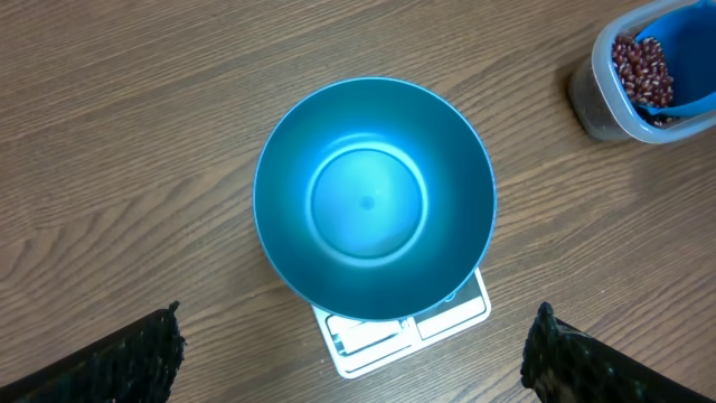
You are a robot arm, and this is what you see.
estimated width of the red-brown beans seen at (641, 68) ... 4.4cm
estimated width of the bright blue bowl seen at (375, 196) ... 16.5cm
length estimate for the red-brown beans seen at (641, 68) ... 6.5cm
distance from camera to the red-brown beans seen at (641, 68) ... 31.7cm
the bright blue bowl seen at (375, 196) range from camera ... 31.1cm
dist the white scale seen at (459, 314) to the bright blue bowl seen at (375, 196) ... 13.4cm
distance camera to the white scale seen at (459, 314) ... 33.2cm
